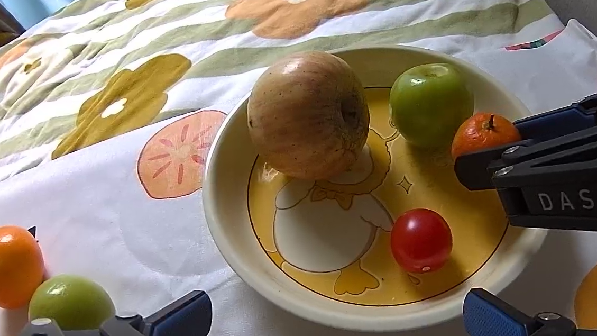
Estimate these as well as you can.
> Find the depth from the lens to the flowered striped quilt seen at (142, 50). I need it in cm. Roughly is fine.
69 cm.
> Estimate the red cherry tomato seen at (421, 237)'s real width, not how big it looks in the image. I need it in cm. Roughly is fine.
3 cm.
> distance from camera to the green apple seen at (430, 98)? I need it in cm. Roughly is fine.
22 cm.
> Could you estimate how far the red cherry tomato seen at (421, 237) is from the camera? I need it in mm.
188 mm.
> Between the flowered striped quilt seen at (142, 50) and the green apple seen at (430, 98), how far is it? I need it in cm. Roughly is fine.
70 cm.
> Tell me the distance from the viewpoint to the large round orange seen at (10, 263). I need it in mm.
195 mm.
